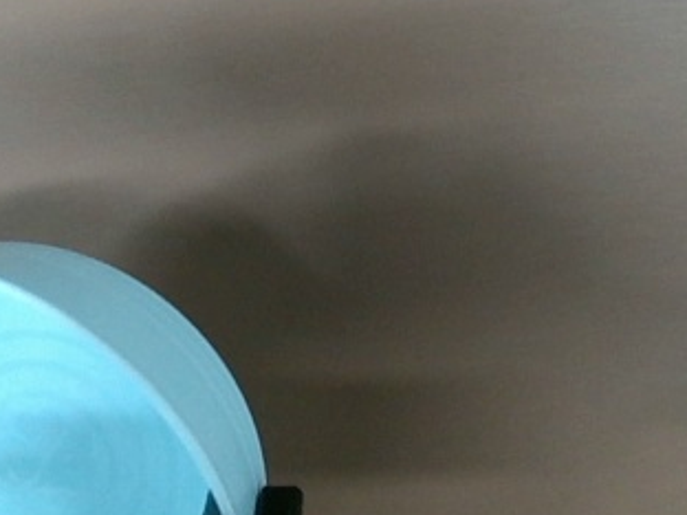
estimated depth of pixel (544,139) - 189 millimeters
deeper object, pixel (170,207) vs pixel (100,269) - pixel (170,207)
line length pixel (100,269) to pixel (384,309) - 72 millimeters
